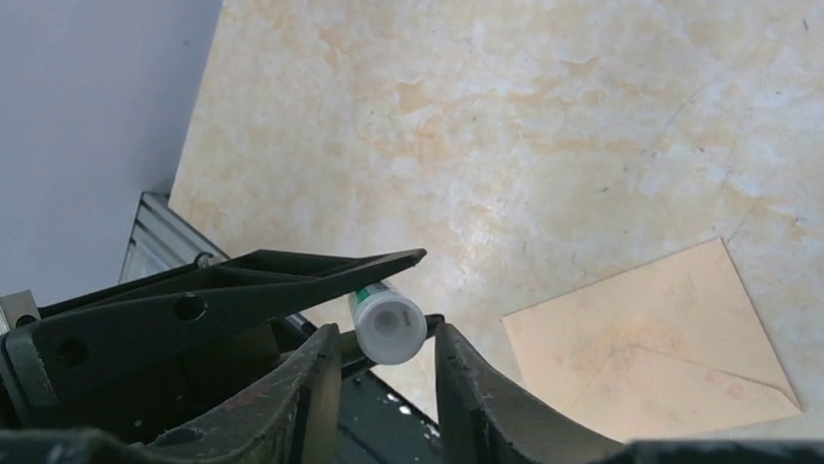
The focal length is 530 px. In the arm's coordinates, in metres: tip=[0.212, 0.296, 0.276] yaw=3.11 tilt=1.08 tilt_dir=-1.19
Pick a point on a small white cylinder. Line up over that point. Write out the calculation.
Small white cylinder: at (389, 320)
Going straight down, the gripper lands at: (388, 332)
Error right in the image: about 0.001 m
Error up in the image: about 0.003 m
Image right, in the arm's axes = (cos(yaw), sin(yaw)) = (cos(3.11), sin(3.11)) = (-1.000, 0.032)
Image up, in the arm's axes = (-sin(yaw), cos(yaw)) = (-0.032, -1.000)
Move = error right * image right + error up * image up = 0.001 * (-1.000, 0.032) + 0.003 * (-0.032, -1.000) = (-0.001, -0.003) m
Goal = tip + move = (0.212, 0.296) + (-0.001, -0.003) = (0.211, 0.293) m
Length of the move = sqrt((-0.001)^2 + (-0.003)^2) = 0.003 m
Lined up to begin with (within 0.02 m)? 0.003 < 0.02, so yes
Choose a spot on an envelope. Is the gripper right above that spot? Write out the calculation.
Envelope: at (645, 356)
Going straight down, the gripper lands at: (388, 332)
Error right in the image: about 0.017 m
Error up in the image: about -0.029 m
Image right, in the arm's axes = (cos(yaw), sin(yaw)) = (cos(3.11), sin(3.11)) = (-1.000, 0.032)
Image up, in the arm's axes = (-sin(yaw), cos(yaw)) = (-0.032, -1.000)
Move = error right * image right + error up * image up = 0.017 * (-1.000, 0.032) + (-0.029) * (-0.032, -1.000) = (-0.016, 0.030) m
Goal = tip + move = (0.212, 0.296) + (-0.016, 0.030) = (0.196, 0.326) m
Length of the move = sqrt((-0.016)^2 + 0.030^2) = 0.034 m
Lined up (within 0.02 m)? 0.034 >= 0.02, so no
